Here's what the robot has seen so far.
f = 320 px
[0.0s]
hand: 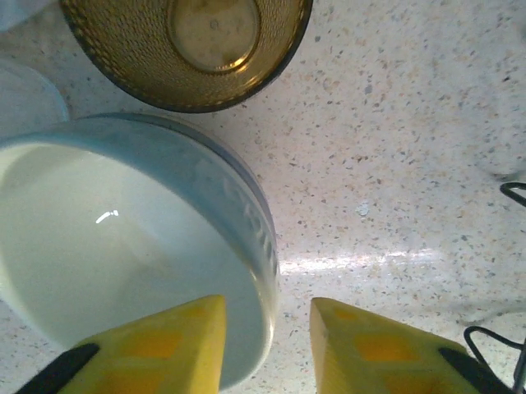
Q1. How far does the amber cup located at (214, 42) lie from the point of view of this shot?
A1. 16.5 centimeters

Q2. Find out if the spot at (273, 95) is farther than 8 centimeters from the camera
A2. Yes

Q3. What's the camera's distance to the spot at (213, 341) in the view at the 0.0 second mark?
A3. 7.7 centimeters

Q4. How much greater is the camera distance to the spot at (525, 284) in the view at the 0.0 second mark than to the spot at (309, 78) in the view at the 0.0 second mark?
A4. 4.9 centimeters

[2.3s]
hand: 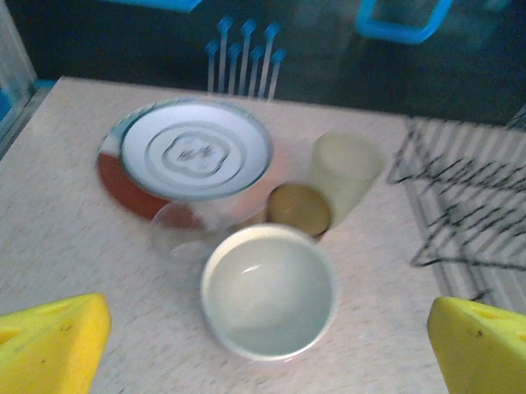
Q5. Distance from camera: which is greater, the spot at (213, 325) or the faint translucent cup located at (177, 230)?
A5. The faint translucent cup located at (177, 230)

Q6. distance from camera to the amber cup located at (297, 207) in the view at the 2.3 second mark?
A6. 33.8 centimeters

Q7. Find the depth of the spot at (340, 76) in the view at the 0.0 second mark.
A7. 17.3 centimeters

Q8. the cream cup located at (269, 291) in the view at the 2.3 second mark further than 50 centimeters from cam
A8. No

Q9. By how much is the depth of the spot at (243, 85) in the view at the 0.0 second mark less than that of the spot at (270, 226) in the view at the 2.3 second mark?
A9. 19.5 centimeters

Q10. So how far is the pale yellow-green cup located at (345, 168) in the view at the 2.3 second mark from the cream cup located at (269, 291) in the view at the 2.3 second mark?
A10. 16.0 centimeters

